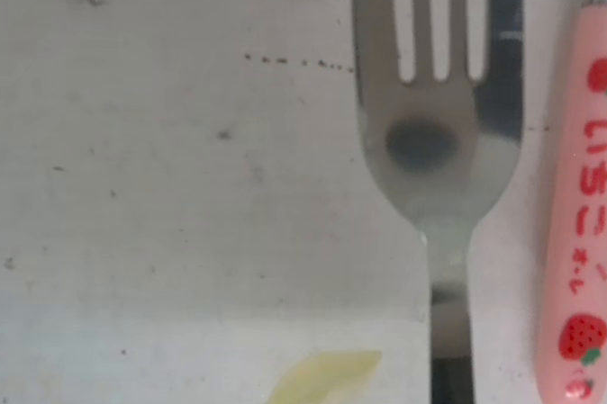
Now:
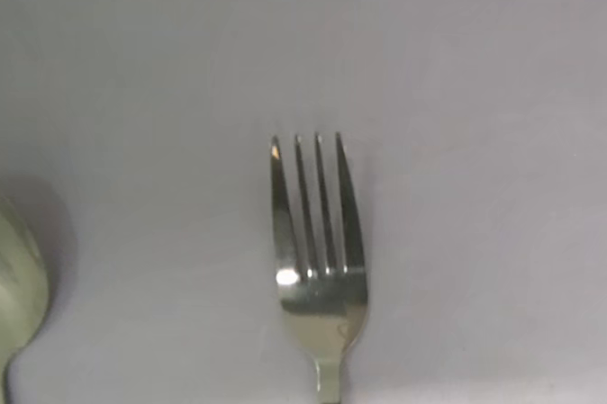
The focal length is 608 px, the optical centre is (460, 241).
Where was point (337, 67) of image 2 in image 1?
out of view
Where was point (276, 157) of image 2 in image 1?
out of view
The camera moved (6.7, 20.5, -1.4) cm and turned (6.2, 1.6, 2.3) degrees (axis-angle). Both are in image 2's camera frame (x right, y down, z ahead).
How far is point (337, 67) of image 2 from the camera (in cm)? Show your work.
Same point in image 1: out of view, so can't triangulate
Depth by eye ~ 16.0 cm
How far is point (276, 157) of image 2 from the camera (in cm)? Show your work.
Same point in image 1: out of view, so can't triangulate
Depth by eye ~ 15.8 cm
